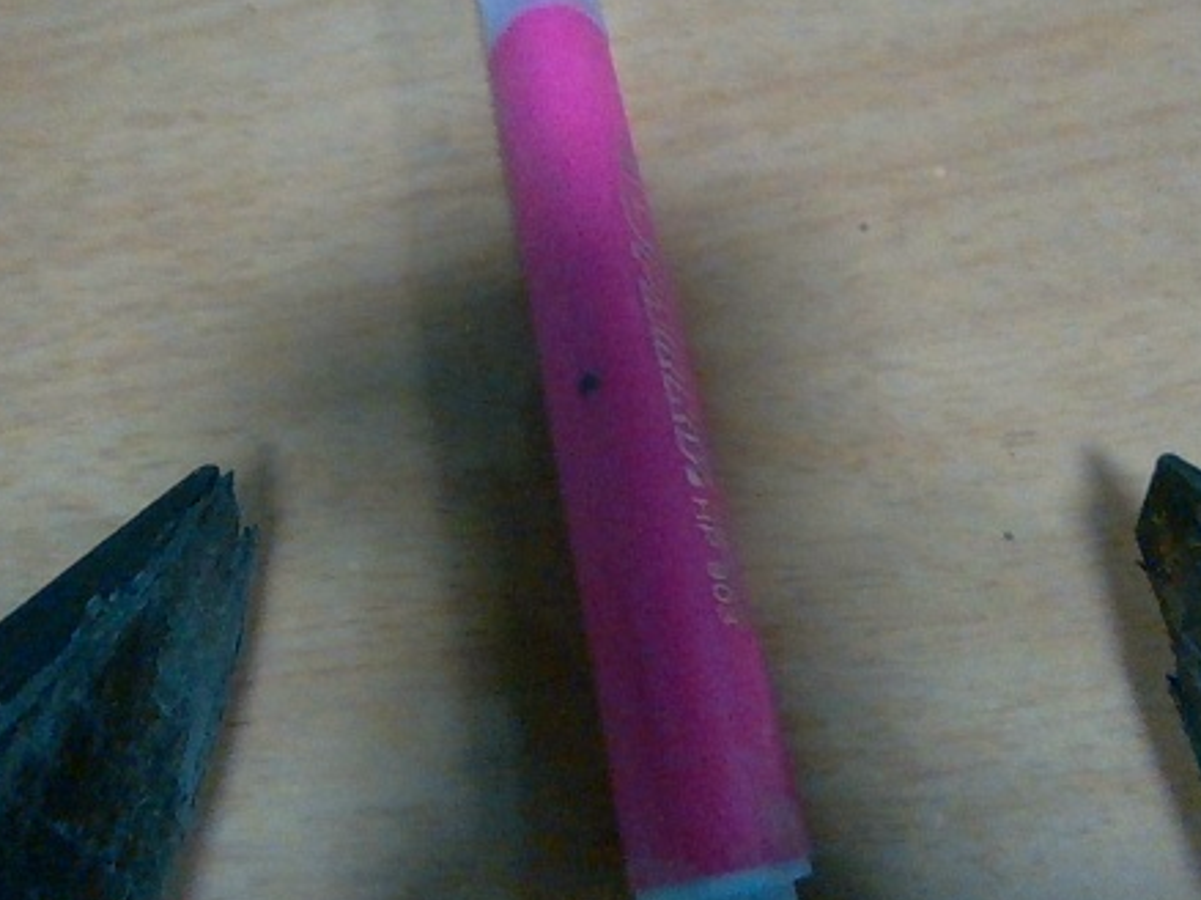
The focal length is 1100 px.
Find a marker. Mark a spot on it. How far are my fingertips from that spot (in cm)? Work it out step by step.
Where the fingertips would meet: pixel (686, 494), depth ~ 10.2 cm
Marker: pixel (706, 808), depth ~ 9.3 cm
Forward = object depth - fingertip depth = 9.3 - 10.2 = -0.9 cm
Right of the fingertips ~ 0.1 cm
Down from the fingertips ~ 2.5 cm
Distance = sqrt(forward**2 + right**2 + down**2) = sqrt((-0.9)**2 + 0.1**2 + 2.5**2) = 2.7 cm
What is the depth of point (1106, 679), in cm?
10.9
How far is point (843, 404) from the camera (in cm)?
12.3
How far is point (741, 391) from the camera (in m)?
0.12
